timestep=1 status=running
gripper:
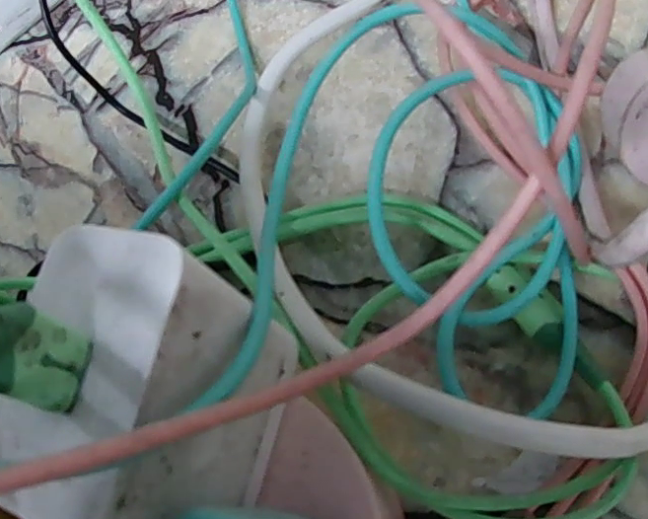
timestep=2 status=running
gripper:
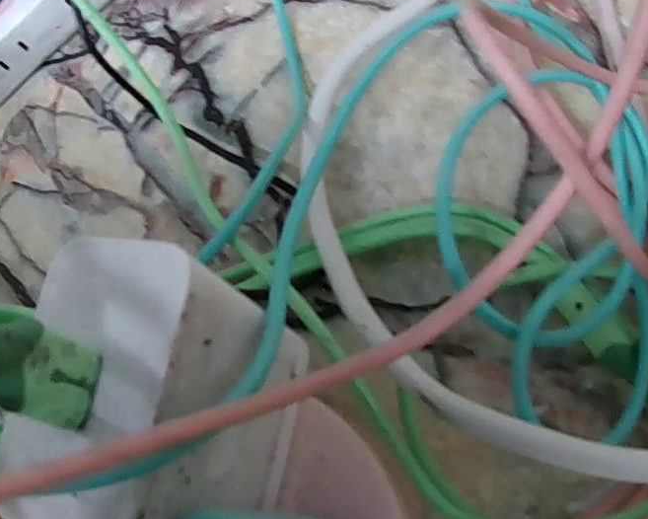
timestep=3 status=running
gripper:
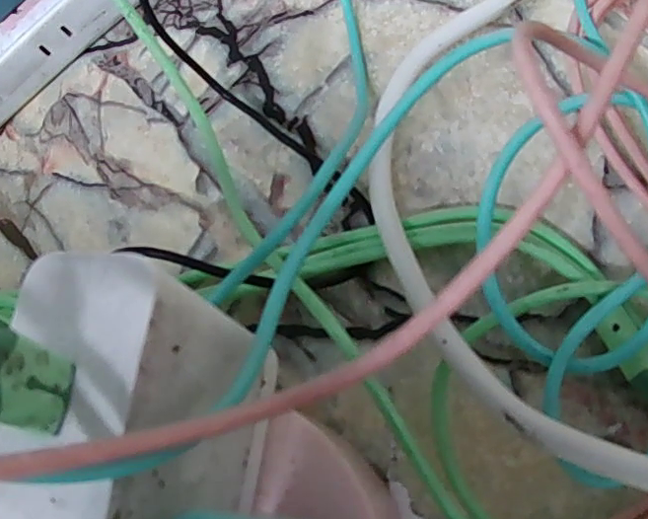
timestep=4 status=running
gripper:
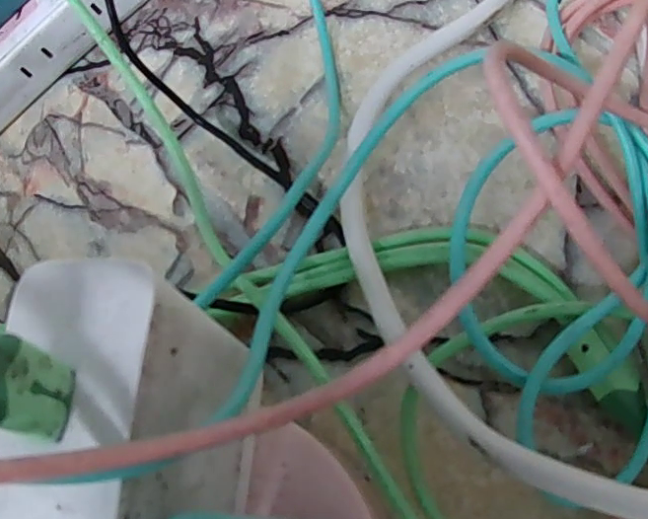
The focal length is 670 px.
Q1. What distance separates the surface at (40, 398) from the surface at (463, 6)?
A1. 7.1 inches.

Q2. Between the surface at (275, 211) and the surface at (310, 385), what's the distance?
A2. 2.1 inches.

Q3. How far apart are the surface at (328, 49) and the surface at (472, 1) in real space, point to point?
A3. 2.1 inches.

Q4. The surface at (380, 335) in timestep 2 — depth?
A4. 6.3 inches.

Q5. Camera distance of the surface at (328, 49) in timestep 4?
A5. 8.6 inches.

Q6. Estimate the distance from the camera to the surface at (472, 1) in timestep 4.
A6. 8.2 inches.

